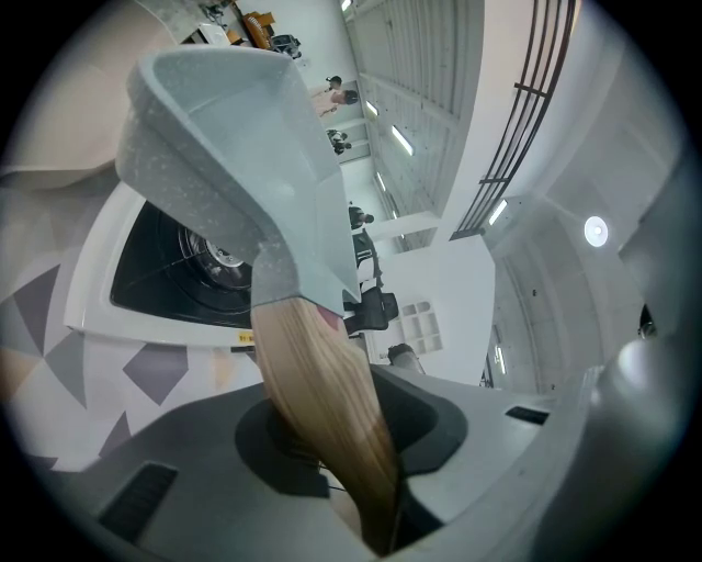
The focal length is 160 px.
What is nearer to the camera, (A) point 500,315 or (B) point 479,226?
(B) point 479,226

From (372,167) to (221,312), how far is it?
6.505 m

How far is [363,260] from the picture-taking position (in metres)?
2.256

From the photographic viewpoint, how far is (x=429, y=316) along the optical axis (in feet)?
9.340

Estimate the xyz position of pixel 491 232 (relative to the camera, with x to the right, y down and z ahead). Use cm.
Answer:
(353.4, -122.1, 332.1)

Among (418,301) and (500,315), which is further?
(500,315)

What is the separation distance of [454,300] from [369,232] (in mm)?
2097

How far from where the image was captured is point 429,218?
268.8cm

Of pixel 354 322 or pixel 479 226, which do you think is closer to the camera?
pixel 354 322

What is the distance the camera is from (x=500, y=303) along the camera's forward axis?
4003 millimetres

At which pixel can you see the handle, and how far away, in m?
(330, 407), 0.064 m

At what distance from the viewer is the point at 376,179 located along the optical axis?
501.8 centimetres

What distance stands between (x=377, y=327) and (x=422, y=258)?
2095mm

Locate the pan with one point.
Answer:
(231, 144)

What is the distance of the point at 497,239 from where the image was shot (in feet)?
11.558

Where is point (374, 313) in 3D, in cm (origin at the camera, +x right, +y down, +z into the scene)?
(27.2, 37.4, 186.1)

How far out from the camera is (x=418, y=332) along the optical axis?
9.208ft

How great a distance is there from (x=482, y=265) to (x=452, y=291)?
102.5cm

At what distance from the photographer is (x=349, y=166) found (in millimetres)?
5236
